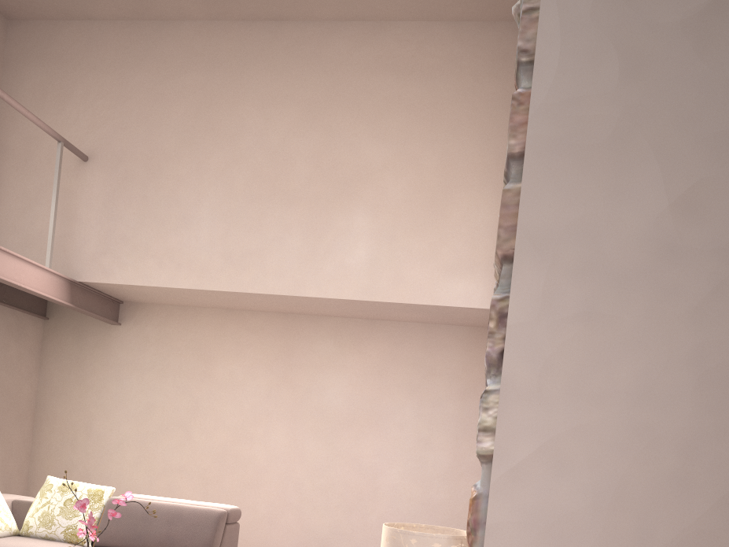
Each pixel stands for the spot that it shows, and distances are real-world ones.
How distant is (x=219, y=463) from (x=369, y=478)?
1.29 meters

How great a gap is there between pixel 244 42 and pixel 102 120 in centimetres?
124

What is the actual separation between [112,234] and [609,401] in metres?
5.70

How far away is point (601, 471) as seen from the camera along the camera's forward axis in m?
0.49

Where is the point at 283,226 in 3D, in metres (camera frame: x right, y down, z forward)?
(-0.60, -0.33, 5.55)

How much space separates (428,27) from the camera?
5733 mm

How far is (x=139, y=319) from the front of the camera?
248 inches

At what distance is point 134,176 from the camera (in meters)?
5.87

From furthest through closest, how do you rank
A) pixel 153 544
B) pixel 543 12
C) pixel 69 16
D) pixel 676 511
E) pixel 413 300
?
pixel 69 16 → pixel 413 300 → pixel 153 544 → pixel 543 12 → pixel 676 511

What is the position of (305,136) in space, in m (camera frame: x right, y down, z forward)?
(-0.43, -0.96, 5.70)

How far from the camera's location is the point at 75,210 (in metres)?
5.89

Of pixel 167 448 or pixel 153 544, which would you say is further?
pixel 167 448

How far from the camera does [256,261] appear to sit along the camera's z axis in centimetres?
552

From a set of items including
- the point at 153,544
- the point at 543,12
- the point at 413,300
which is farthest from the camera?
the point at 413,300

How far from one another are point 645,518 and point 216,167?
553cm

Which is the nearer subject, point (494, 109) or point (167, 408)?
point (494, 109)

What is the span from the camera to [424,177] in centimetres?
545

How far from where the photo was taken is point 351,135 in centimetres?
563

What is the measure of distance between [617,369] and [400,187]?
16.4 feet

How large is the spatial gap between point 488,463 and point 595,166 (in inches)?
8.9

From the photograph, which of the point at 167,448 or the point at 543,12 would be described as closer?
the point at 543,12

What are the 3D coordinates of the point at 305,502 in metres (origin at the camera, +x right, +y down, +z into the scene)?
(-0.49, 1.85, 5.64)

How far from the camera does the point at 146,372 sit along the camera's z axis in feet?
20.3
